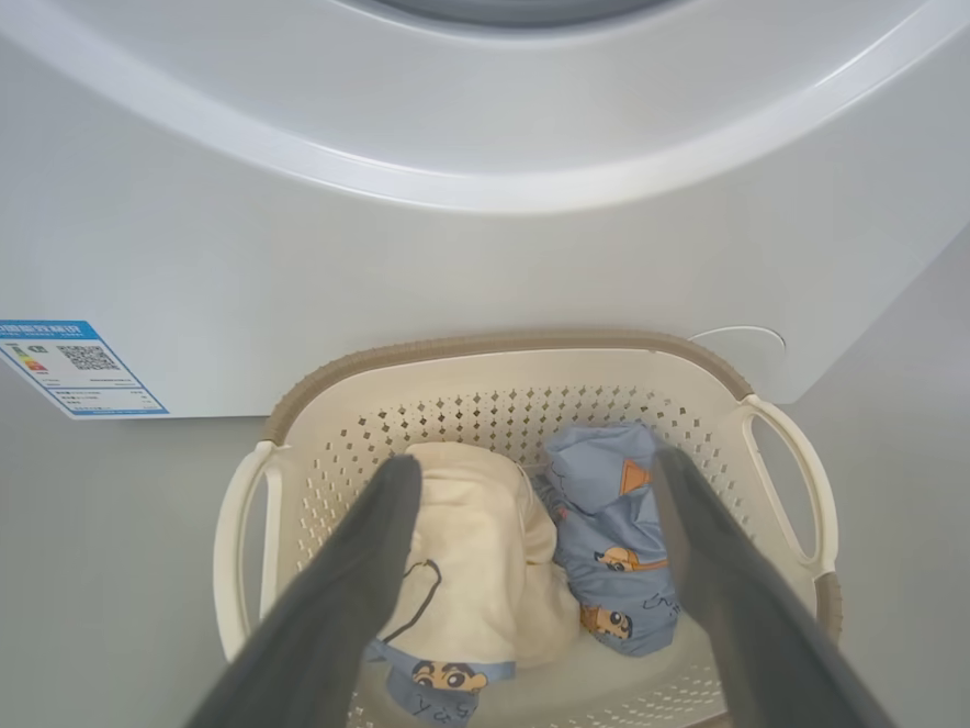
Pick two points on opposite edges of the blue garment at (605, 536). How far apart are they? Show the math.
Physical size: about 15.4 cm
Opposite edges: (590, 427), (622, 652)
Apparent size = sqrt((622 - 590)^2 + (652 - 427)^2) = 227 px
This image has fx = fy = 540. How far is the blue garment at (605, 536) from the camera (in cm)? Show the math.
Depth = focal length * physical size / apparent size = 540 * 15.4 / 227 = 36.6 cm
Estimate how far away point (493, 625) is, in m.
0.283
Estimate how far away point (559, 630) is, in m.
0.344
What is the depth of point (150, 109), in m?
0.212
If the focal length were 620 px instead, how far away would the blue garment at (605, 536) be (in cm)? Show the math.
Depth = focal length * physical size / apparent size = 620 * 15.4 / 227 = 42.1 cm
